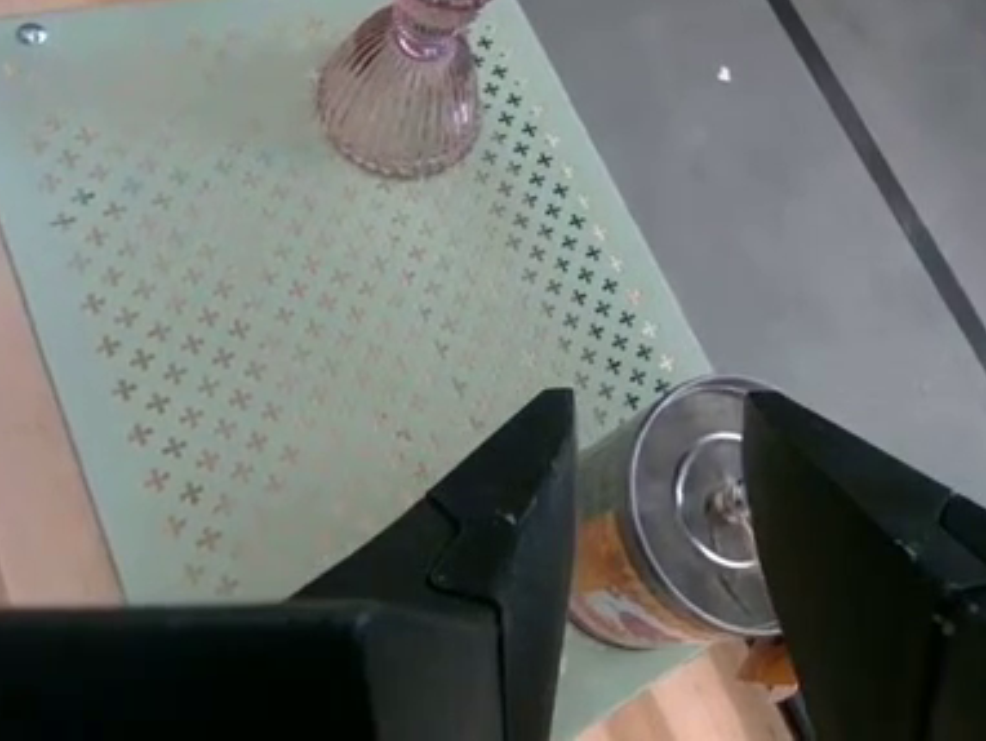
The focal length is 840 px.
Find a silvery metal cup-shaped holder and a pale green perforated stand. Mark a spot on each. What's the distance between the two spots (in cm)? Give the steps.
Silvery metal cup-shaped holder: at (687, 507), depth ≈ 23.8 cm
Pale green perforated stand: at (194, 277), depth ≈ 29.6 cm
Gap across the image ≈ 18.1 cm
Depth gap = 29.6 - 23.8 = 5.8 cm
Distance = √(gap across the image² + depth gap²) = √(18.1² + 5.8²) = 19.0 cm
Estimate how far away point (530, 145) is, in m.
0.371
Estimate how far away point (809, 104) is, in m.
1.952
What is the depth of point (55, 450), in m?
0.388
